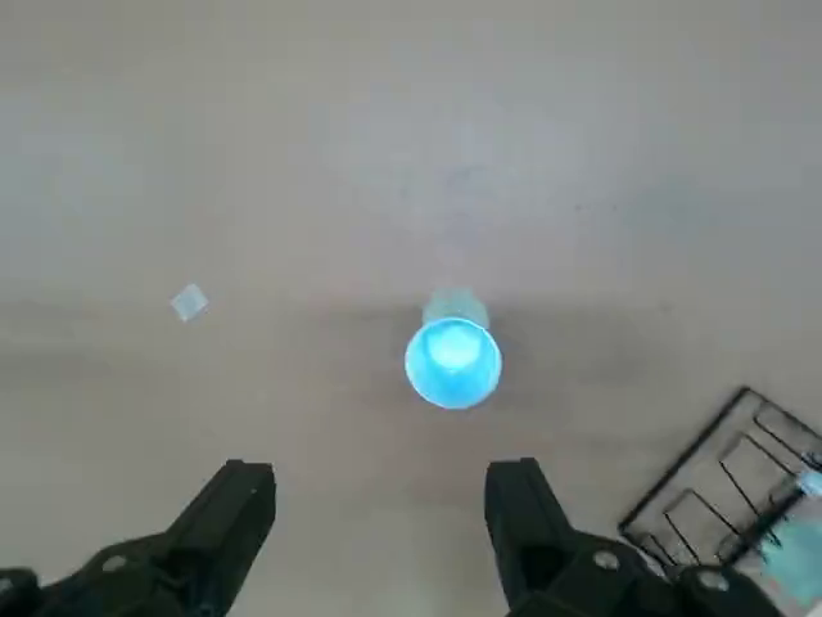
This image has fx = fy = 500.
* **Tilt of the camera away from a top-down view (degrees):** 11°
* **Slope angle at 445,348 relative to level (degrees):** 14°
